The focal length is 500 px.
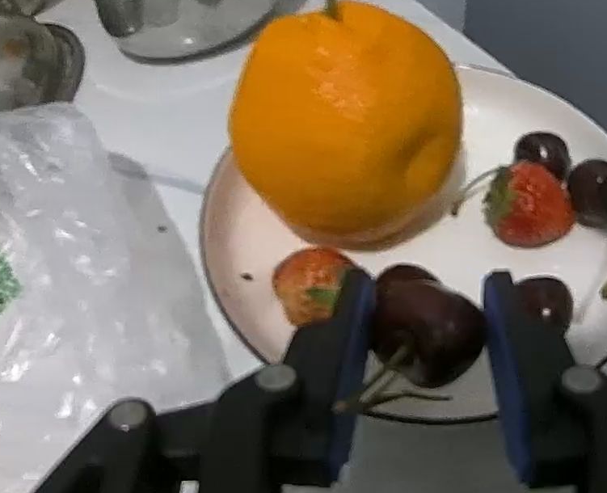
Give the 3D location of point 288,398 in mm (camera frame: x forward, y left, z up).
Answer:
(80, 3, -25)

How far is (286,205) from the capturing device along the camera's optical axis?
0.583 feet

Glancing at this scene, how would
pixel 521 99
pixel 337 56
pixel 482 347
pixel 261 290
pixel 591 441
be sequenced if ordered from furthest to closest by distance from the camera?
1. pixel 521 99
2. pixel 261 290
3. pixel 337 56
4. pixel 482 347
5. pixel 591 441

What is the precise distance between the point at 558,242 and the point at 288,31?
0.139 metres

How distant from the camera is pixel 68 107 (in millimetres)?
218

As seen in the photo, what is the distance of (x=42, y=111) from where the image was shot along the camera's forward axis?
0.701 feet

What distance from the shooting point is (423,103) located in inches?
6.13

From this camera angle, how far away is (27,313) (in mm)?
219

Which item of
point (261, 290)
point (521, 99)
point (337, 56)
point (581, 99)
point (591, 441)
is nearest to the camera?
point (591, 441)

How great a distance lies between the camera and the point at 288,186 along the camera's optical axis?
0.555 feet

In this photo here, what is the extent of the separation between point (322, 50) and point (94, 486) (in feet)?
0.455

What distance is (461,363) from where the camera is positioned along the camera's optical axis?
10.4 cm

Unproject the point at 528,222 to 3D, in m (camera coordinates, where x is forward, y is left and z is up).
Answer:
(0.177, -0.086, 0.008)

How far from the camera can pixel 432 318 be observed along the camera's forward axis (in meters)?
0.104

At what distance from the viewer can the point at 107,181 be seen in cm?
19.7

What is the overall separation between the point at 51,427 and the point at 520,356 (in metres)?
0.188

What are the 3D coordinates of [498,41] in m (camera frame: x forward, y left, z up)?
(0.495, -0.217, 0.232)

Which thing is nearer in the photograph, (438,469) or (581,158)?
(438,469)

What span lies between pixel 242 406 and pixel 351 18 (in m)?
0.135

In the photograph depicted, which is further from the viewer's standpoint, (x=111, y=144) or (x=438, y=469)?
(x=111, y=144)

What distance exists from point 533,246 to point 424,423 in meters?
0.098

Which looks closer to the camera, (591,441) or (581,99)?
(591,441)
